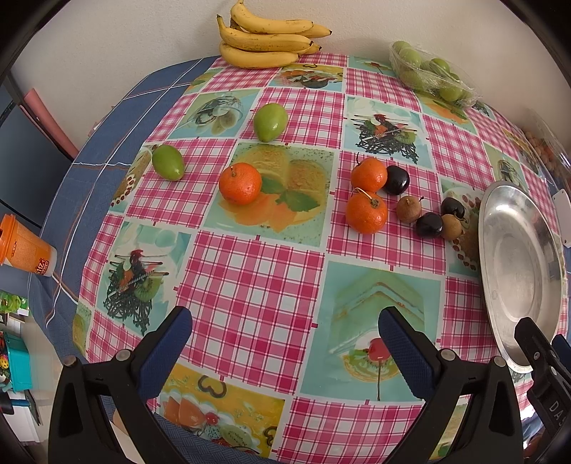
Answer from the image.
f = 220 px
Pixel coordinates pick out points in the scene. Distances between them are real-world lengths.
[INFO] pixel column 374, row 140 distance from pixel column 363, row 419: 0.296 meters
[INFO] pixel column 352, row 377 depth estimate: 0.149 meters
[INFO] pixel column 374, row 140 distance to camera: 0.230 meters
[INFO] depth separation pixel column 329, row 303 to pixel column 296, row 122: 0.076 meters
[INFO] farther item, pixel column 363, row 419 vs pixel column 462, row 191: pixel column 462, row 191
